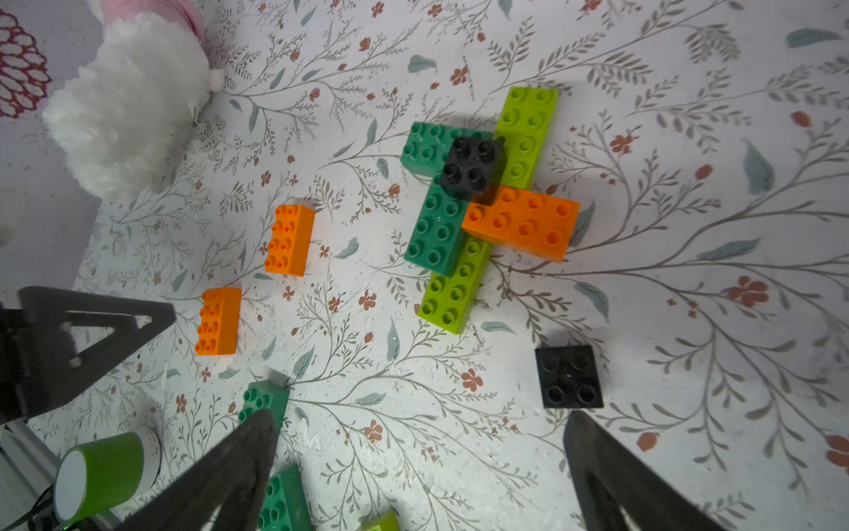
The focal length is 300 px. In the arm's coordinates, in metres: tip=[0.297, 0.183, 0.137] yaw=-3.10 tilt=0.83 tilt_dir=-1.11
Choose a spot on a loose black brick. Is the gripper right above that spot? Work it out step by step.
Loose black brick: pixel (568, 377)
Going straight down, the gripper lands at: (496, 386)
Offset right in the image ~ 0.045 m
Offset up in the image ~ 0.008 m
Image right, in the arm's axes = (cos(yaw), sin(yaw)) = (cos(-3.10), sin(-3.10)) = (-0.999, -0.042)
Image up, in the arm's axes = (-sin(yaw), cos(yaw)) = (0.042, -0.999)
Move = offset right * image right + offset up * image up = 0.045 * (-0.999, -0.042) + 0.008 * (0.042, -0.999) = (-0.045, -0.010) m
Goal = tip + move = (0.297, 0.183) + (-0.045, -0.010) = (0.252, 0.173) m
Distance to move = sqrt((-0.045)**2 + (-0.010)**2) = 0.046 m
Lined up (within 0.02 m)? 0.046 >= 0.02, so no
